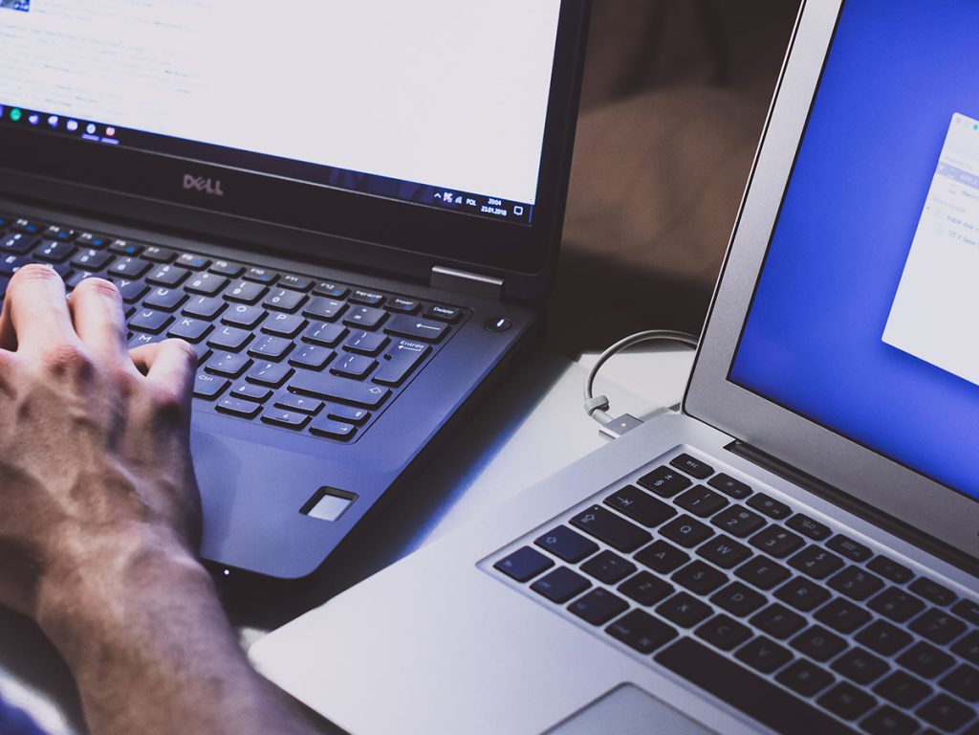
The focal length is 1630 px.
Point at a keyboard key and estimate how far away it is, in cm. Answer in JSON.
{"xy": [338, 389], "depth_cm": 66.4}
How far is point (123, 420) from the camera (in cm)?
62.4
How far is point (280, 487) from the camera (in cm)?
61.6
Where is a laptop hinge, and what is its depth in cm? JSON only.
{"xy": [467, 283], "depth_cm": 73.1}
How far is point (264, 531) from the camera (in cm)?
59.7
